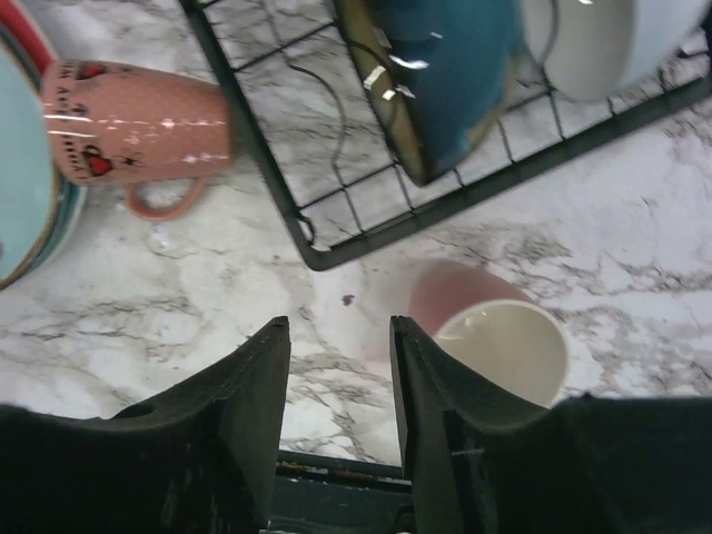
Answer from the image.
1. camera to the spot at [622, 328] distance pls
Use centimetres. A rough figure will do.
35
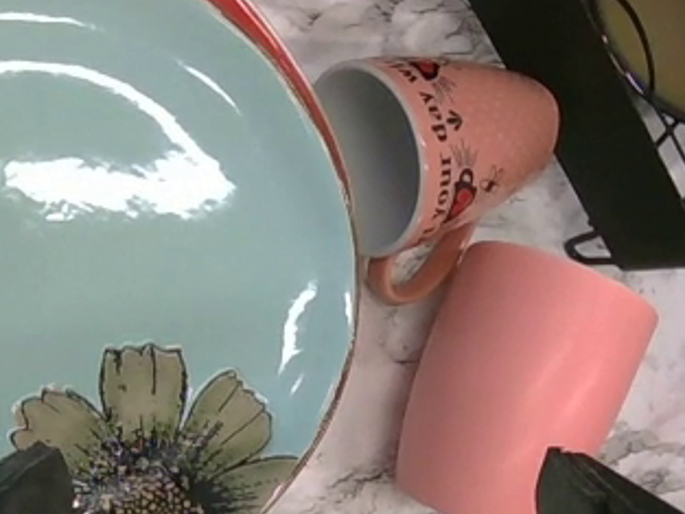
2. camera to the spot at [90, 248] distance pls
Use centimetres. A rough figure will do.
27
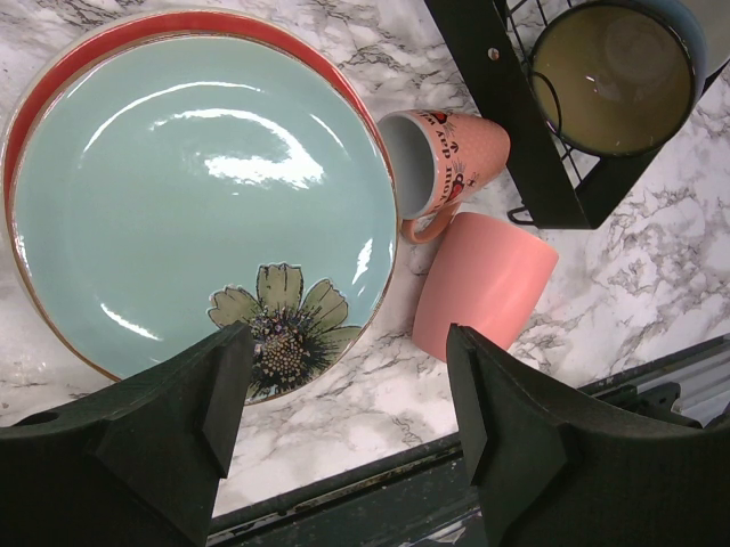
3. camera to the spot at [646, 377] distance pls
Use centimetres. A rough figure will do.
56
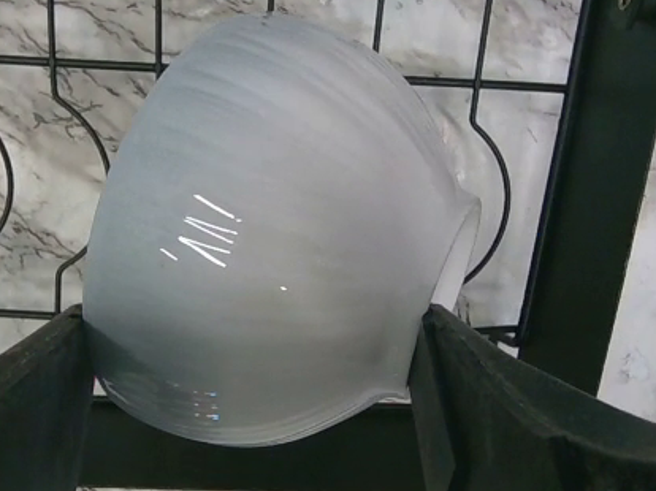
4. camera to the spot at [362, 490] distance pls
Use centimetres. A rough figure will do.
21
